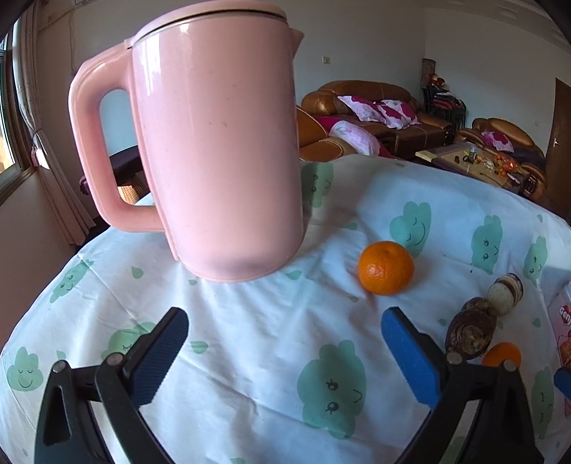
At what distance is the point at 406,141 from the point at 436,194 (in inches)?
86.94

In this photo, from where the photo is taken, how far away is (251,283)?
195mm

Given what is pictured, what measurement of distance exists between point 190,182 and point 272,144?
0.199 ft

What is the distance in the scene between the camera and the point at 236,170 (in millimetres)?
146

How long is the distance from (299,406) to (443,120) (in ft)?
12.633

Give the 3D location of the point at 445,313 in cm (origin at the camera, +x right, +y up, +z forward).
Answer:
(13.5, -6.6, 15.2)

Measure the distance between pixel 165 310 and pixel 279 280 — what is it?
0.104m

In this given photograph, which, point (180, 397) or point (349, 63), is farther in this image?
point (349, 63)

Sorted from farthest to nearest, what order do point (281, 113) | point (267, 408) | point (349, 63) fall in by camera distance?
point (349, 63) > point (281, 113) > point (267, 408)

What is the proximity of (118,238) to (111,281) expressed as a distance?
0.063 metres

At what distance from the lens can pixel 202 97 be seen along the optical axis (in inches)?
4.36

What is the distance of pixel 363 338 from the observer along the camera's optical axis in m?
0.144

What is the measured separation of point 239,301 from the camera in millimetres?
180

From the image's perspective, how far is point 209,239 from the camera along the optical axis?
17.3 centimetres

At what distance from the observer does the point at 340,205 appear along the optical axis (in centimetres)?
24.6

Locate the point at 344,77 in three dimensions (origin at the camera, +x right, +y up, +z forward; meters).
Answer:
(0.728, 1.908, 2.337)

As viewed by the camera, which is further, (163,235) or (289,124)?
(163,235)

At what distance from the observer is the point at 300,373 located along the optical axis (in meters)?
0.127

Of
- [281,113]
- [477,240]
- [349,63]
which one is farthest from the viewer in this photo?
[349,63]

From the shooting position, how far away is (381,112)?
2074mm

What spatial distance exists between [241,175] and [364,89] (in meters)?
2.880

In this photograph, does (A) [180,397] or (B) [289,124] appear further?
(B) [289,124]

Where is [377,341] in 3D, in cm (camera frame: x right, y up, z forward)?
(6.5, -7.7, 14.1)
